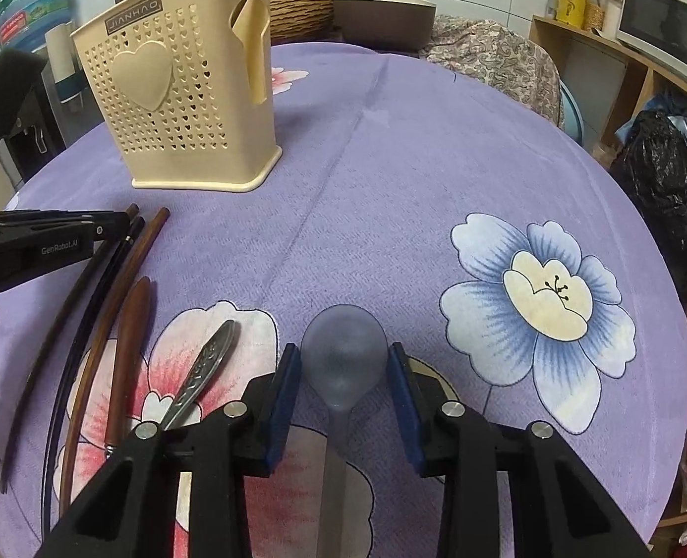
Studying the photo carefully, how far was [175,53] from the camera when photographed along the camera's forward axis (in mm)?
116

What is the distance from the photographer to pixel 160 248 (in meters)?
0.168

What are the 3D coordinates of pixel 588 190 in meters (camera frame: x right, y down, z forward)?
(0.230, -0.083, 0.209)

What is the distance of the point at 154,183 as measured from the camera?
206mm

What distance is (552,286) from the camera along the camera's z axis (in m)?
0.149

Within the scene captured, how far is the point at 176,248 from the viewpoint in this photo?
16.7 cm

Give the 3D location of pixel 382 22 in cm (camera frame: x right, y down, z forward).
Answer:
(8.2, -53.4, 46.4)

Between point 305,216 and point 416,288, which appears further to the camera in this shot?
point 305,216

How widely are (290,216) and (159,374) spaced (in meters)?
0.117

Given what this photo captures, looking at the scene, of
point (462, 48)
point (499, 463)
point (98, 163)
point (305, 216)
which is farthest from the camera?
point (462, 48)

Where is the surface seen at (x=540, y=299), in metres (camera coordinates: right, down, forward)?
(0.109, 0.012, 0.144)

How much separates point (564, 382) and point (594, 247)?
0.386 feet

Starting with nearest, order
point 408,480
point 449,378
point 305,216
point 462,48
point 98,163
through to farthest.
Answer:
1. point 408,480
2. point 449,378
3. point 305,216
4. point 98,163
5. point 462,48

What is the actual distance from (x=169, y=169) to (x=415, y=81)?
325 mm

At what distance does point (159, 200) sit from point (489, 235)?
0.234 meters

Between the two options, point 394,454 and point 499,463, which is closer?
point 499,463

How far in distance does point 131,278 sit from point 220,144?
10.0 centimetres

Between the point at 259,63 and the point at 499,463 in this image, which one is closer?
the point at 499,463

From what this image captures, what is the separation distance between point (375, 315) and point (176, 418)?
0.337ft

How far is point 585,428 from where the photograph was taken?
9.9cm

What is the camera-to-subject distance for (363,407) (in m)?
0.116

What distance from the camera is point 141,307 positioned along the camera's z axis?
5.18 inches

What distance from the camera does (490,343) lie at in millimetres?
131
